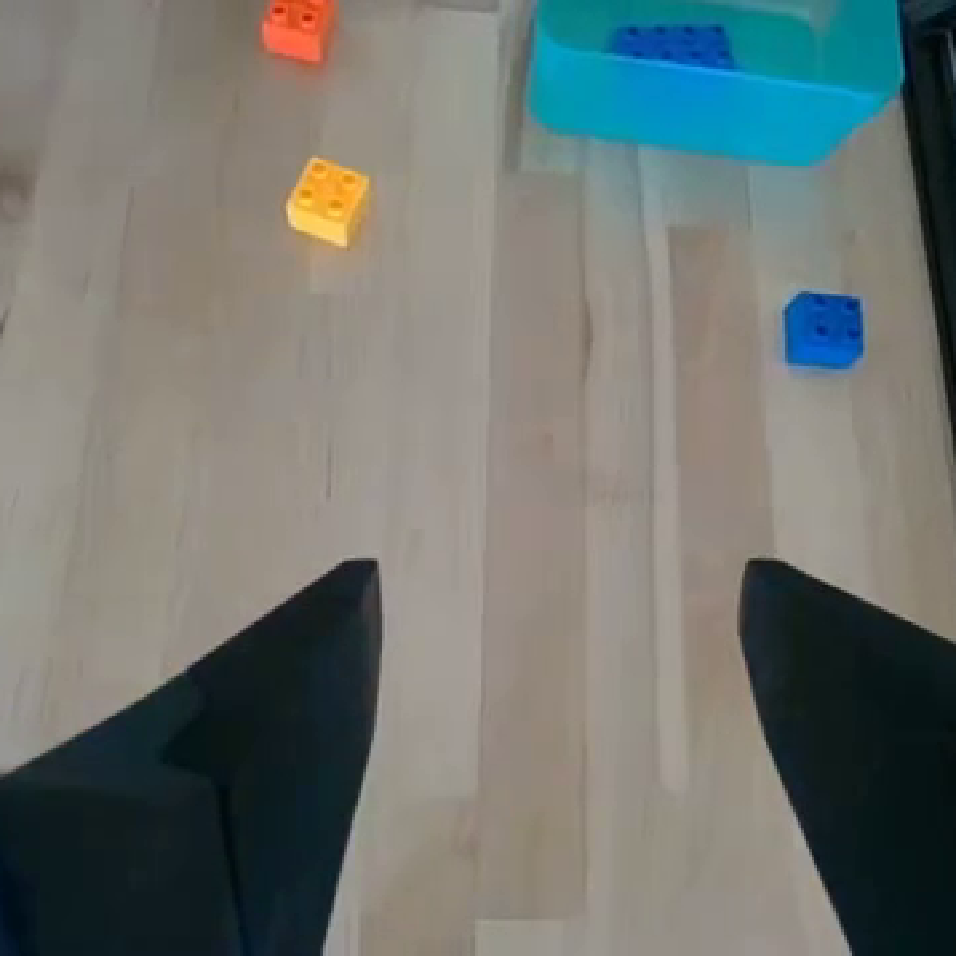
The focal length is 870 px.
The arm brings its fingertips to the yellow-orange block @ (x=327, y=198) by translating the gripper 3.1 inches left, 1.3 inches up and 14.1 inches forward.
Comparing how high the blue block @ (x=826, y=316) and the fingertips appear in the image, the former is higher.
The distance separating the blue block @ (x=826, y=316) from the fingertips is 15.2 inches.
